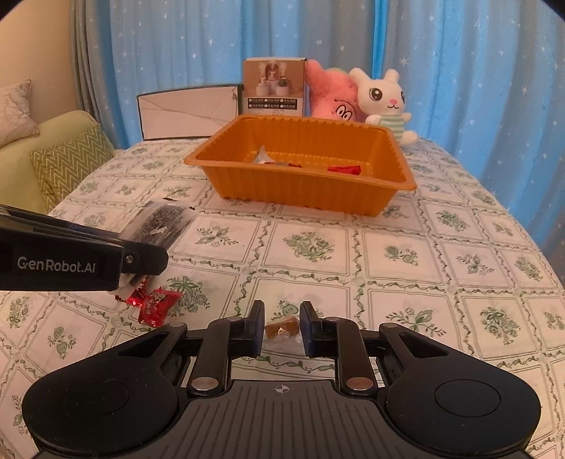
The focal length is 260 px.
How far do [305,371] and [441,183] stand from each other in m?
0.405

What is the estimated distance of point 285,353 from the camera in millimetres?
181

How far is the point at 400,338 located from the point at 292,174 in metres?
0.232

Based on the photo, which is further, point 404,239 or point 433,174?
point 433,174

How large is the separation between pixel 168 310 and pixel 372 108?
516 mm

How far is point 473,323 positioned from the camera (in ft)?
0.615

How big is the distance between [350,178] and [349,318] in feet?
0.466

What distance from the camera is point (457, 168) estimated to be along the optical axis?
0.461 m

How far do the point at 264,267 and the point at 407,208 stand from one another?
220 mm

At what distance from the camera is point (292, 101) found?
51.2 cm

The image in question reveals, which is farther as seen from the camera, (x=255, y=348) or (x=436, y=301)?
(x=436, y=301)

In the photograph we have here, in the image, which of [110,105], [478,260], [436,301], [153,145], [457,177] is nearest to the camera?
[436,301]

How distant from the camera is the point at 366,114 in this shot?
0.508 metres

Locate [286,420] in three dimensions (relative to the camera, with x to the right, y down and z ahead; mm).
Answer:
(1, 36, 45)

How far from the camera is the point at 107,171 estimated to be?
0.440 metres

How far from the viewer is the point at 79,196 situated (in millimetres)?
367

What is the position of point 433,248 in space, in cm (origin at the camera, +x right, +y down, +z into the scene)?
(17.5, 0.6, 27.0)

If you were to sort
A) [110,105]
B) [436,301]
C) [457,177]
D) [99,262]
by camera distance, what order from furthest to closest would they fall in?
[110,105], [457,177], [436,301], [99,262]

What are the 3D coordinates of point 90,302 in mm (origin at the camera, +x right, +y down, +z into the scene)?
(-187, 57, 205)

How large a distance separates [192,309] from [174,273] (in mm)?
49

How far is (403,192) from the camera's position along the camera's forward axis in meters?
0.365

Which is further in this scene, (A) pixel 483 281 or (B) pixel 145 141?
(B) pixel 145 141

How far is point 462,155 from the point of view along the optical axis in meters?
0.674
